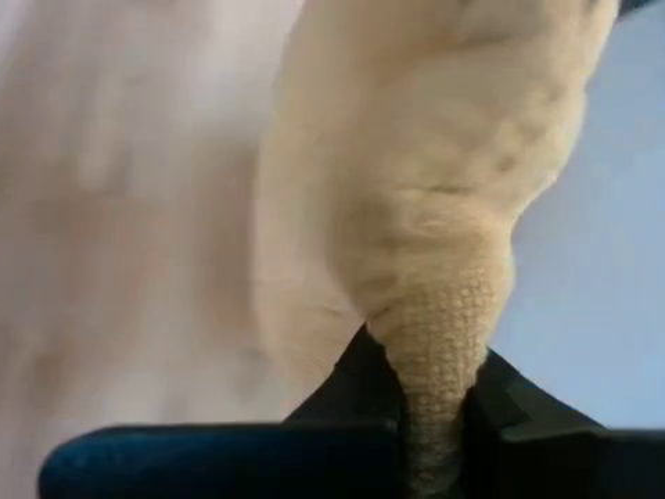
Farther one, the spot at (261, 86) or the spot at (147, 31)?
The spot at (261, 86)
Is the spot at (132, 63) at less than 20 centimeters from the camera? Answer yes or no.
No
i need the depth for the spot at (183, 185)
Roughly 24.9 centimeters
depth from camera for the spot at (202, 230)
Roughly 25.4 centimeters
Estimate depth: the spot at (115, 139).
Roughly 23.0 centimeters
